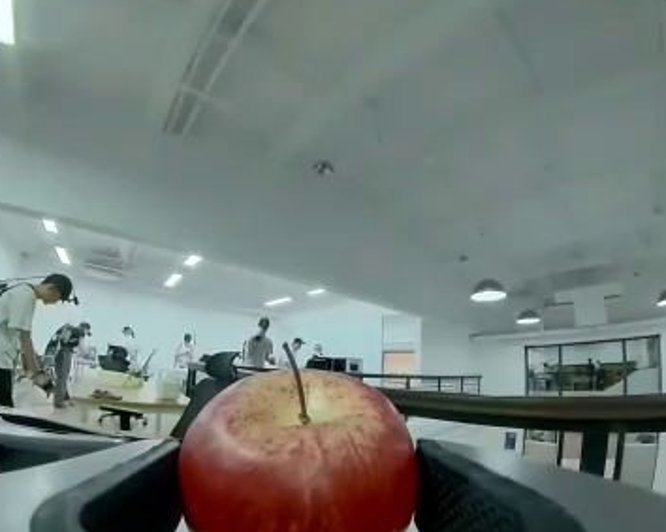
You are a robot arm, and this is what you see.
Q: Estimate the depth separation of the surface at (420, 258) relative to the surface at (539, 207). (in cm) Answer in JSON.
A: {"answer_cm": 130}
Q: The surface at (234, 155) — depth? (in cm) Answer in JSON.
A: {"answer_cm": 310}
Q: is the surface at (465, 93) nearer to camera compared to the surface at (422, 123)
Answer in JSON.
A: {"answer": true}
